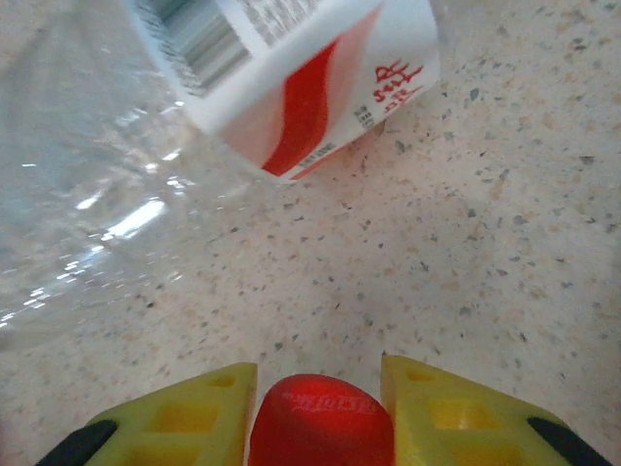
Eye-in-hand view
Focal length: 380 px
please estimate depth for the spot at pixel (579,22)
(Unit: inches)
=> The camera is 4.2 in from the spot at pixel (579,22).
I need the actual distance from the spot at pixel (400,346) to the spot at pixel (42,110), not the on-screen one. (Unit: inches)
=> I'd say 4.6 in.
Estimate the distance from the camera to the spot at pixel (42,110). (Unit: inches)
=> It's about 3.5 in away.
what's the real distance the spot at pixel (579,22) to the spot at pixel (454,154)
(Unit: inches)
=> Approximately 1.9 in.
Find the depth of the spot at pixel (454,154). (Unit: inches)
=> It's roughly 4.6 in from the lens.
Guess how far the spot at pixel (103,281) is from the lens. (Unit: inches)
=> The depth is 4.2 in.
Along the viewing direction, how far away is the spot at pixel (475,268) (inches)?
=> 4.5 in.
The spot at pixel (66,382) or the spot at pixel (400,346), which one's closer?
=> The spot at pixel (400,346), it seems.
